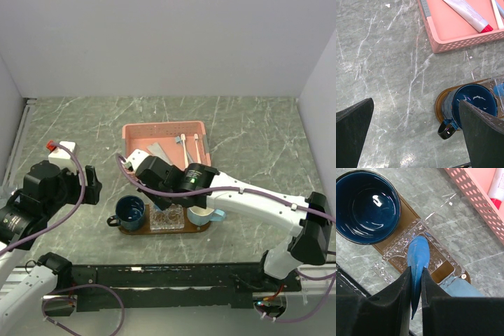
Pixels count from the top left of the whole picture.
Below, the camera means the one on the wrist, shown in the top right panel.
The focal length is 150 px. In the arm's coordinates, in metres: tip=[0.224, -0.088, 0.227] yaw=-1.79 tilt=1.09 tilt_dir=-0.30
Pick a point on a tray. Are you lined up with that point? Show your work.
Tray: pixel (438, 101)
Going straight down, the gripper lands at: (405, 109)
Error right in the image ≈ 0.073 m
Error up in the image ≈ 0.018 m
Image right, in the arm's axes = (cos(yaw), sin(yaw)) = (cos(-1.79), sin(-1.79)) = (-0.217, -0.976)
Image up, in the arm's axes = (-sin(yaw), cos(yaw)) = (0.976, -0.217)
Move = error right × image right + error up × image up = 0.073 × (-0.217, -0.976) + 0.018 × (0.976, -0.217) = (0.002, -0.075) m
Target = tip + move = (0.224, -0.088) + (0.002, -0.075) = (0.226, -0.163) m
Length of the move = √(0.002² + (-0.075)²) = 0.075 m
Lined up (within 0.02 m)? 0.075 ≥ 0.02, so no
